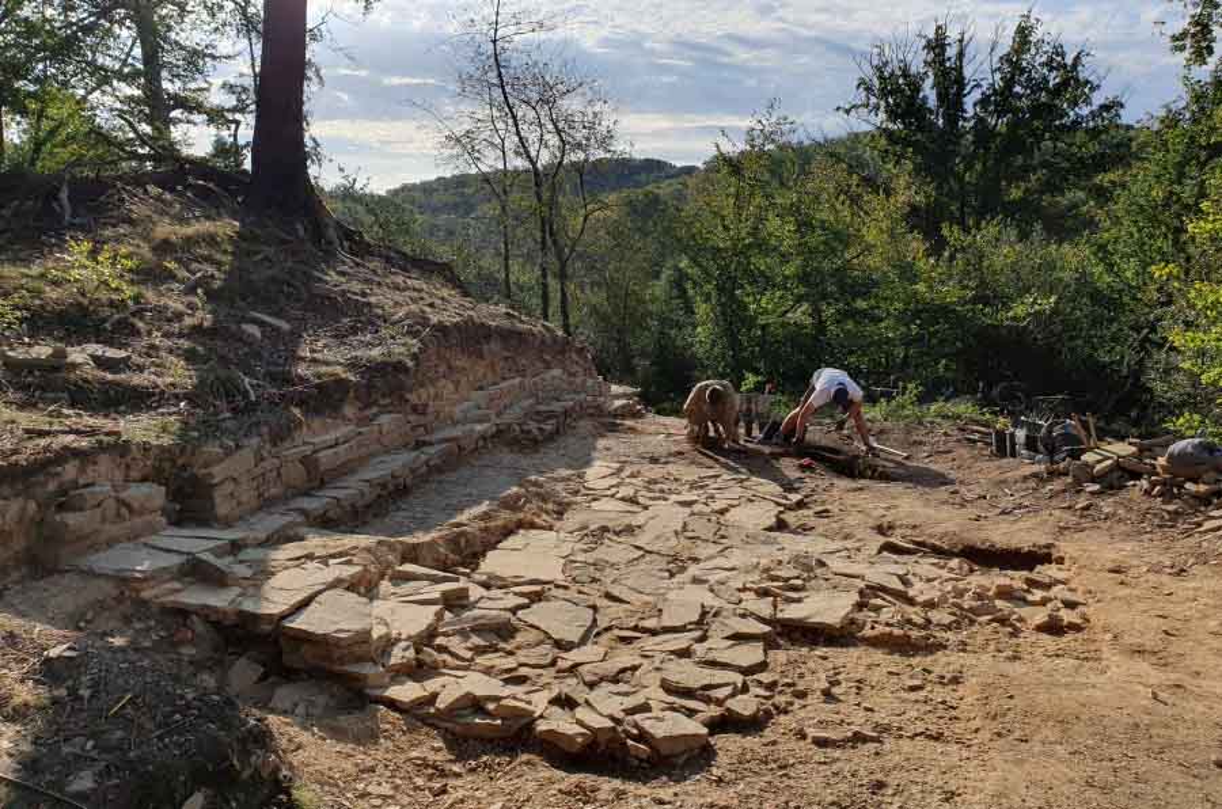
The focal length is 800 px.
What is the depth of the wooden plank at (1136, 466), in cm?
734.8
